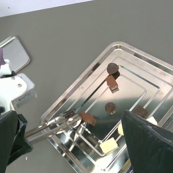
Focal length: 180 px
Q1. the point at x=16, y=120 vs the point at x=56, y=9, which is further away
A: the point at x=56, y=9
B: the point at x=16, y=120
A1. A: the point at x=56, y=9

Q2. From where this photo was taken, how far away is the point at x=161, y=30?
A: 52.8cm
B: 32.9cm
A2. A: 52.8cm

Q3. The point at x=4, y=31 or the point at x=150, y=10, which one's closer?
A: the point at x=4, y=31
B: the point at x=150, y=10
A3. B: the point at x=150, y=10

Q4. How far from the point at x=16, y=120 is the point at x=150, y=10?
A: 105.9cm
B: 57.4cm
A4. B: 57.4cm

Q5. Please tell me the depth of the point at x=27, y=43 as seen from the camera.
A: 241.1cm
B: 65.7cm
C: 125.9cm
D: 462.1cm
A5. B: 65.7cm

Q6. 110cm: is the point at x=162, y=62 farther than that from the camera?
A: No
B: Yes
A6. A: No

Q7. How far from the point at x=4, y=31 is the point at x=27, y=43?
A: 37.2cm
B: 17.0cm
A7. B: 17.0cm

